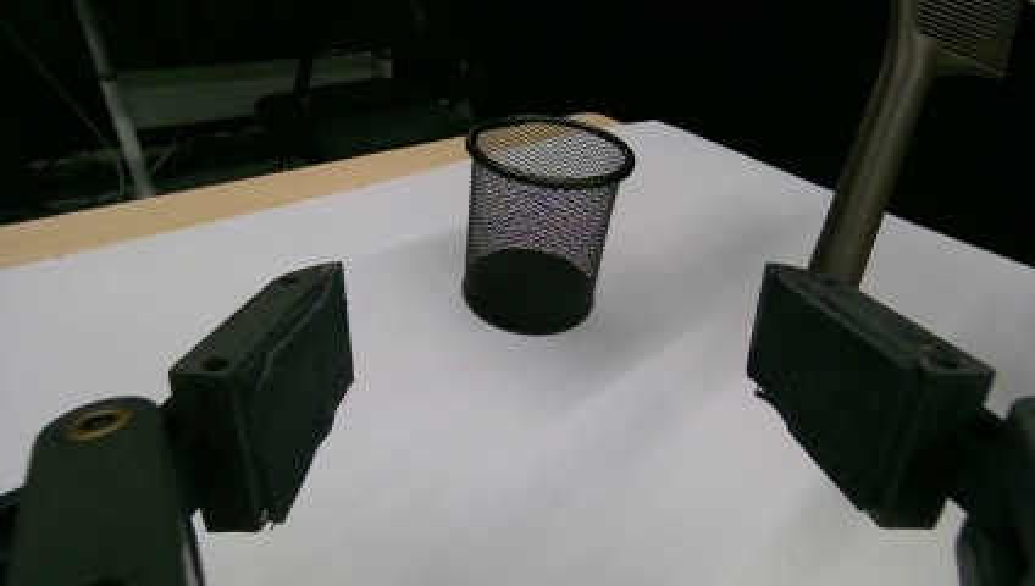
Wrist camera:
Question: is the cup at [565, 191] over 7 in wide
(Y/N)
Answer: N

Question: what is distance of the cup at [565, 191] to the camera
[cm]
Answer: 25.0 cm

